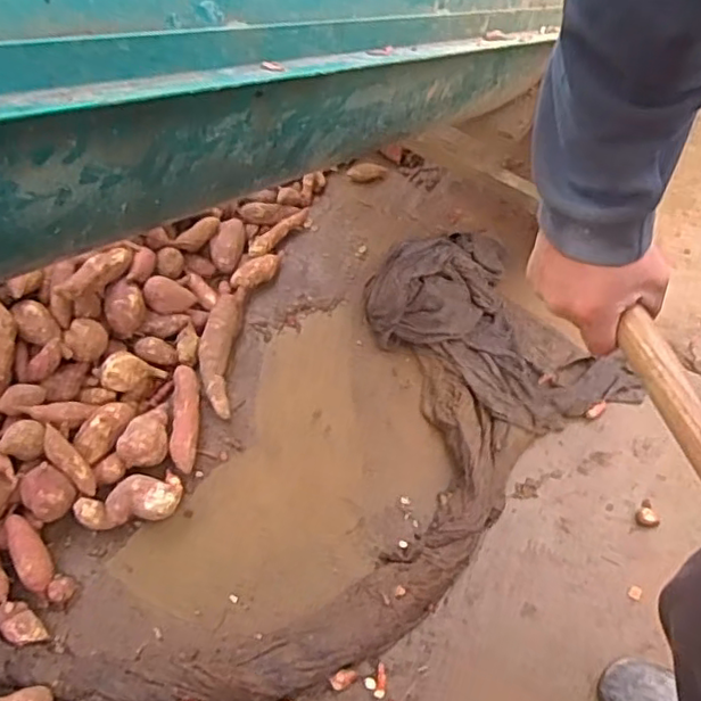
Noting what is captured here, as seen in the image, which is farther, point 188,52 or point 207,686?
point 207,686

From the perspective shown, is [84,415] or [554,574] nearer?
[554,574]

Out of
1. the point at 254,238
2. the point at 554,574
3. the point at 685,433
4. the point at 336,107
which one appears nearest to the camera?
the point at 685,433

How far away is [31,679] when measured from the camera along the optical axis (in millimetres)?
1129

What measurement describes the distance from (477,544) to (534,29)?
2.860 feet

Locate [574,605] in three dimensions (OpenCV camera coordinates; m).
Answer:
(0.386, 0.441, 1.197)

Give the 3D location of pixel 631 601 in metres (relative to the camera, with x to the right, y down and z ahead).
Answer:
(0.486, 0.434, 1.200)

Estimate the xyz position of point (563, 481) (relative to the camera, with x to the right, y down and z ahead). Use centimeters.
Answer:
(40.7, 25.1, 132.2)

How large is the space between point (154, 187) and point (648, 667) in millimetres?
1026

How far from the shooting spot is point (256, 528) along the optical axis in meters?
1.319

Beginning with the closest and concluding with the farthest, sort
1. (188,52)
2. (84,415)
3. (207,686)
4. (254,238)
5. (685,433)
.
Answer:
(685,433) → (188,52) → (207,686) → (84,415) → (254,238)

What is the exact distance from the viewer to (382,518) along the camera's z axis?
4.286 feet

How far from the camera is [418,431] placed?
140.3 centimetres

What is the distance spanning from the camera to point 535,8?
1090 mm

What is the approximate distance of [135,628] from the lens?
1.206m

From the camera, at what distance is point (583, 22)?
0.396m

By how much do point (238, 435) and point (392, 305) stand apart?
0.426 m

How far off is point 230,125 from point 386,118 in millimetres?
320

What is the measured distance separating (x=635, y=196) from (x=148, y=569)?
110.0 centimetres

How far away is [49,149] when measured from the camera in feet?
1.736

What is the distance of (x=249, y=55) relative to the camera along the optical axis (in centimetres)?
64.6

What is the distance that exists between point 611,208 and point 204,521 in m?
1.050

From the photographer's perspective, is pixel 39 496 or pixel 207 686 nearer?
pixel 207 686
